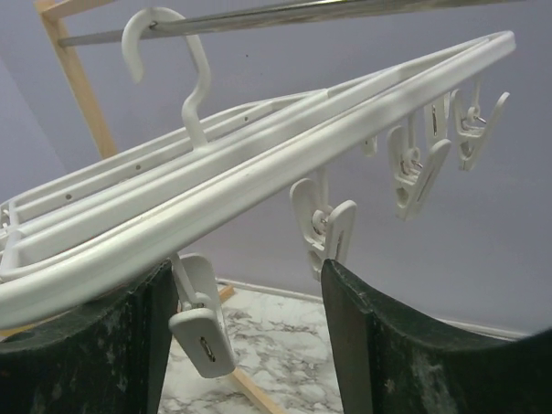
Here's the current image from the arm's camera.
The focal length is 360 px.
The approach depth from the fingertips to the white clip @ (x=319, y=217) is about 0.031 meters.
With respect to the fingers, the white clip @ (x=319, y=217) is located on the right.
